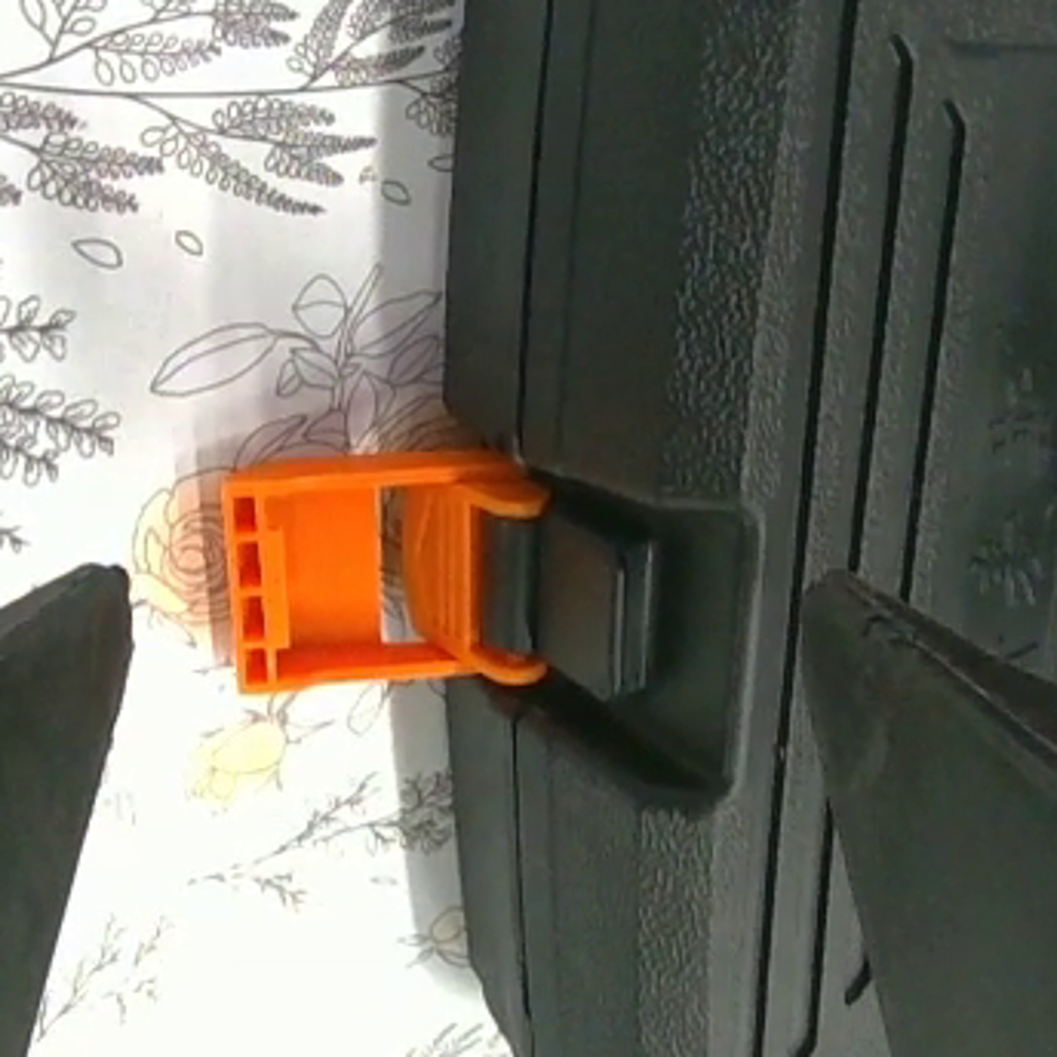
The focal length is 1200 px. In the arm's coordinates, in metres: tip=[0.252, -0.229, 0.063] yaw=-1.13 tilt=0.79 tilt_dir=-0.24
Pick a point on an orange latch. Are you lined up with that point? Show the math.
Orange latch: at (302, 520)
Spot straight below the gripper: (316, 499)
Gap right in the picture ~ -0.002 m
Gap up in the picture ~ -0.004 m
Picture right, in the arm's axes = (cos(yaw), sin(yaw)) = (cos(-1.13), sin(-1.13)) = (0.427, -0.904)
Picture up, in the arm's axes = (-sin(yaw), cos(yaw)) = (0.904, 0.427)
Move = gap right * picture right + gap up * picture up = -0.002 * (0.427, -0.904) + (-0.004) * (0.904, 0.427) = (-0.004, 0.000) m
Goal = tip + move = (0.252, -0.229) + (-0.004, 0.000) = (0.248, -0.229) m
Distance to move = sqrt((-0.004)**2 + 0.000**2) = 0.004 m
Lined up (within 0.02 m)? 0.004 < 0.02, so yes
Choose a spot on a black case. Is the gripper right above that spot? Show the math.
Black case: at (895, 10)
Spot straight below the gripper: (316, 499)
Gap right in the picture ~ 0.054 m
Gap up in the picture ~ 0.071 m
Picture right, in the arm's axes = (cos(yaw), sin(yaw)) = (cos(-1.13), sin(-1.13)) = (0.427, -0.904)
Picture up, in the arm's axes = (-sin(yaw), cos(yaw)) = (0.904, 0.427)
Move = gap right * picture right + gap up * picture up = 0.054 * (0.427, -0.904) + 0.071 * (0.904, 0.427) = (0.087, -0.018) m
Goal = tip + move = (0.252, -0.229) + (0.087, -0.018) = (0.339, -0.247) m
Distance to move = sqrt(0.087**2 + (-0.018)**2) = 0.089 m
Lined up (within 0.02 m)? 0.089 >= 0.02, so no
